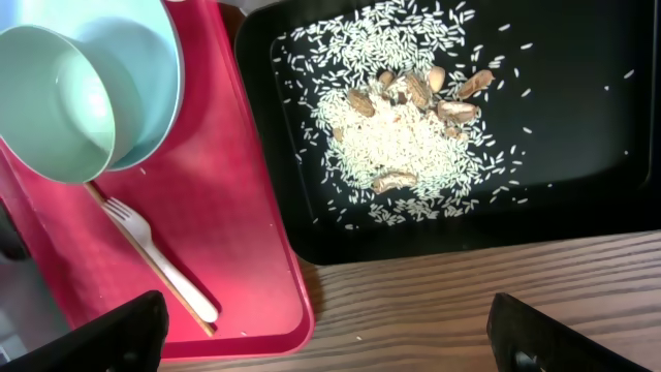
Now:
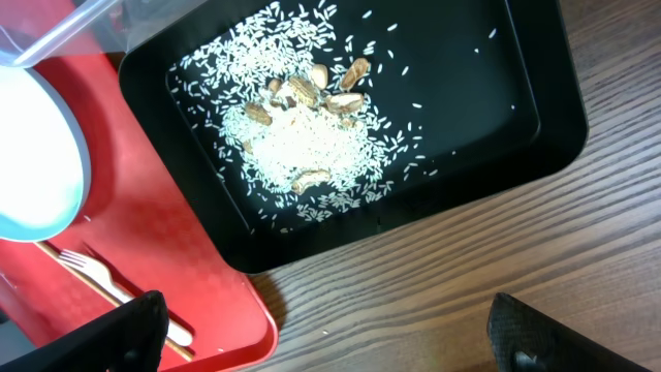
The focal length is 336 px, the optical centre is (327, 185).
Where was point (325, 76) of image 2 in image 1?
[441, 81]
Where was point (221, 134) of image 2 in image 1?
[313, 115]
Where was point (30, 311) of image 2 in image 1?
[55, 255]
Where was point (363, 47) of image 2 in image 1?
[489, 59]
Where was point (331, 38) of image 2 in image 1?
[459, 43]
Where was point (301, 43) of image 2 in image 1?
[426, 42]
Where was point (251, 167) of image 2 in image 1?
[334, 156]
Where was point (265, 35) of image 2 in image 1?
[391, 25]
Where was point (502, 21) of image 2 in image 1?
[645, 64]
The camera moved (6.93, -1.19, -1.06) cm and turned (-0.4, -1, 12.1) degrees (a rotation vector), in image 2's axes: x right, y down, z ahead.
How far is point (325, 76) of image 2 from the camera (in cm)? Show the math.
In image 1: (441, 81)
Lens distortion: small
Without the rotation = (441, 81) rotated by (0.4, 1, -12.1) degrees = (423, 55)
Shift in x = 423 - 325 = 98 px
Pixels from centre = 423 - 327 = 96 px
Depth = (focal length · move right - pixels from centre · move ahead) / shift = (336 · 6.93 - 96 · (-1.06)) / 98 = (2328.48 - (-101.76)) / 98 = 2430.24 / 98 = 24.8 cm
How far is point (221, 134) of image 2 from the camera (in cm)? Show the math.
In image 1: (313, 115)
Lens distortion: small
Without the rotation = (313, 115) rotated by (0.4, 1, -12.1) degrees = (304, 117)
Shift in x = 304 - 221 = 83 px
Pixels from centre = 304 - 327 = -23 px
Depth = (focal length · move right - pixels from centre · move ahead) / shift = (336 · 6.93 - (-23) · (-1.06)) / 83 = (2328.48 - 24.38) / 83 = 2304.1 / 83 = 27.8 cm
